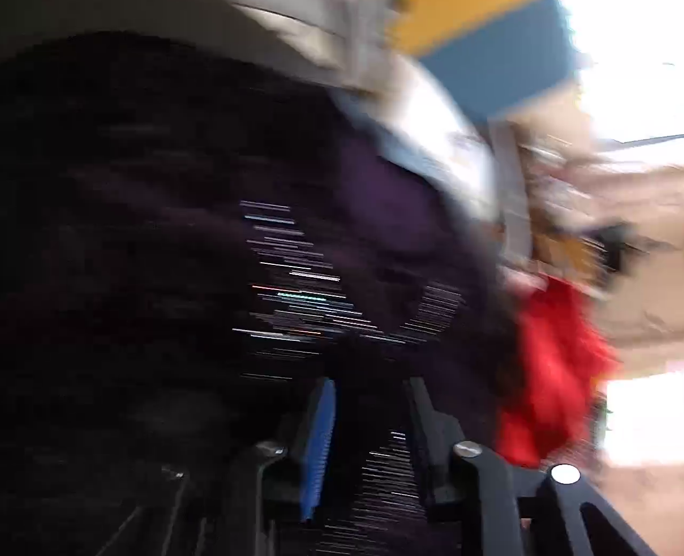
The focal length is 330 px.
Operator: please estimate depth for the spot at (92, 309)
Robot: Estimated at 107 millimeters.
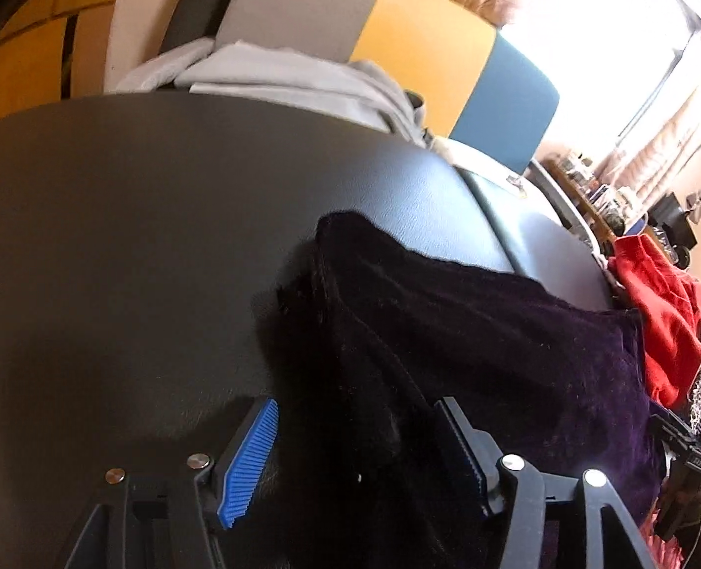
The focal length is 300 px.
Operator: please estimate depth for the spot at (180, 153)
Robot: Estimated at 215 millimeters.
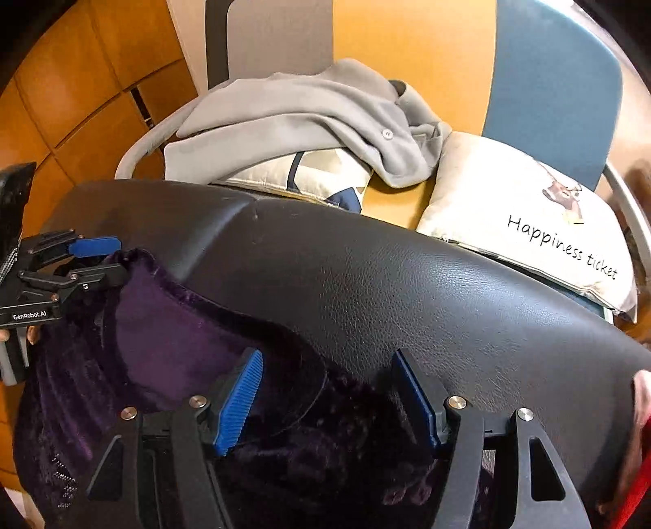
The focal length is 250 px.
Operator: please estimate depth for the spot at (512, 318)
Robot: Estimated at 140 millimeters.
